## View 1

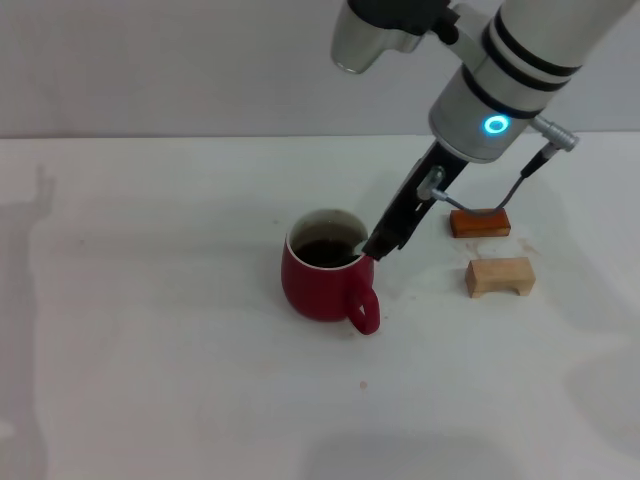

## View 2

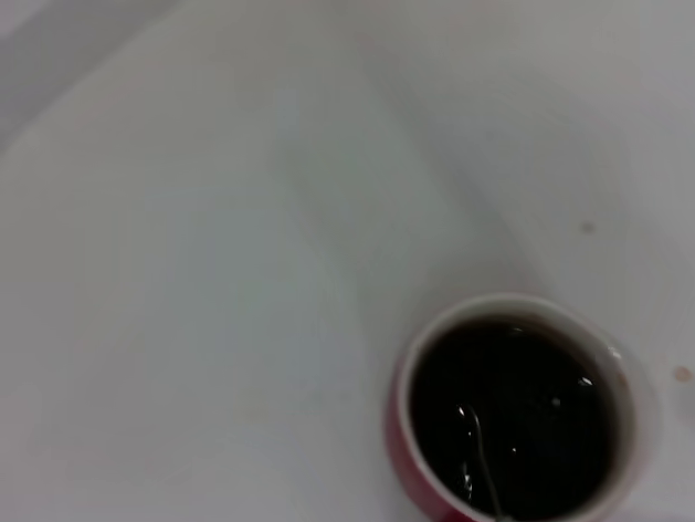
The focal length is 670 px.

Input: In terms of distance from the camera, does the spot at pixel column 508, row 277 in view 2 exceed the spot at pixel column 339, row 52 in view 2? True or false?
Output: false
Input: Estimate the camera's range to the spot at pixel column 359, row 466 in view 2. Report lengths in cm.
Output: 29.7
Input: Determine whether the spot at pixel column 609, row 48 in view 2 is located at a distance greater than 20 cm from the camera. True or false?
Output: true
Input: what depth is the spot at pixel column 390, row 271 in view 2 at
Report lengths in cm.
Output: 32.7
